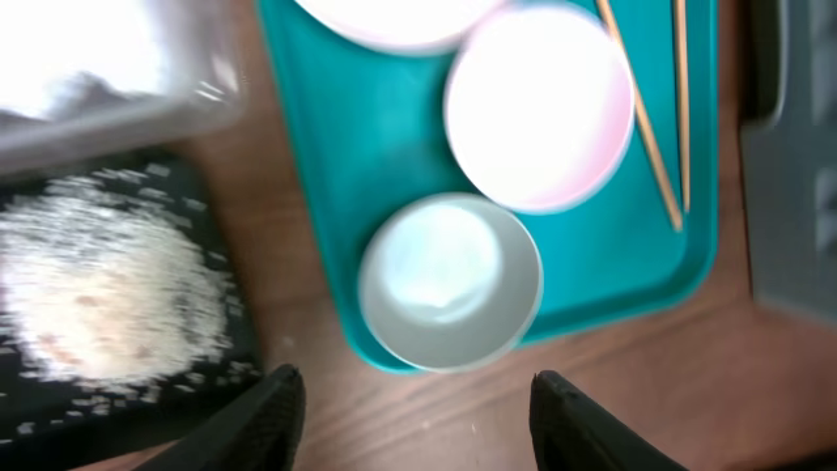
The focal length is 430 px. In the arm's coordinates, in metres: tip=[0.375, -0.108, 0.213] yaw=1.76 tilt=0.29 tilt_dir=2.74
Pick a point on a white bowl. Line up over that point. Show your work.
White bowl: pixel (451, 270)
Where the gripper would land: (368, 220)
Gap right in the picture ≈ 0.058 m
Gap up in the picture ≈ -0.036 m
Picture right, in the arm's axes = (cos(yaw), sin(yaw)) = (cos(1.76), sin(1.76)) = (-0.188, 0.982)
Picture up, in the arm's axes = (-sin(yaw), cos(yaw)) = (-0.982, -0.188)
Move = gap right · picture right + gap up · picture up = 0.058 · (-0.188, 0.982) + (-0.036) · (-0.982, -0.188) = (0.024, 0.064) m
New position = tip + move = (0.375, -0.108) + (0.024, 0.064) = (0.399, -0.044) m
Length of the move = √(0.024² + 0.064²) = 0.068 m
Already lined up (within 0.02 m)? 0.068 ≥ 0.02, so no
